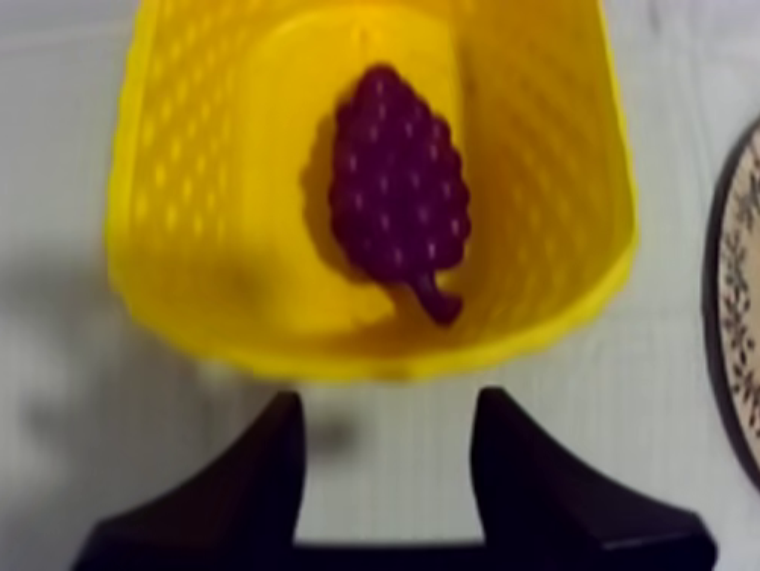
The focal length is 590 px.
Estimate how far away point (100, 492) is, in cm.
28.6
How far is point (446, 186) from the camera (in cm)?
27.7
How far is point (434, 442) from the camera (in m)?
0.29
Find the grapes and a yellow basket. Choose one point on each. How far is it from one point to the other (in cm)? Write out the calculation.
Grapes: at (398, 190), depth: about 27.0 cm
Yellow basket: at (531, 151), depth: about 27.5 cm
Gap in the image plane: about 6.9 cm
Depth gap = 27.5 - 27.0 = 0.5 cm
Total distance = sqrt(gap in the image plane^2 + depth gap^2) = sqrt(6.9^2 + 0.5^2) = 6.9 cm
